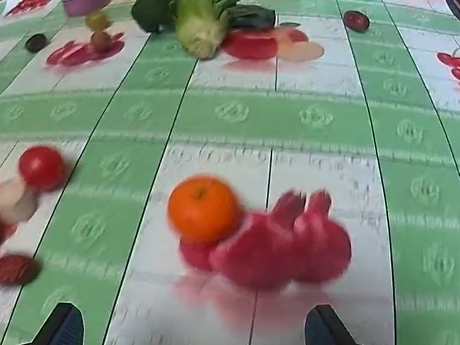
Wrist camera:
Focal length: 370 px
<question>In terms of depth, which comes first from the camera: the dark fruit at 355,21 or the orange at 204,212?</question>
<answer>The orange.</answer>
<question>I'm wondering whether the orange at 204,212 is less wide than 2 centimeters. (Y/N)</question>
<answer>N.</answer>
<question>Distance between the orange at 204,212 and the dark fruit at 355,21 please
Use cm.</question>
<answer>26.6 centimeters.</answer>
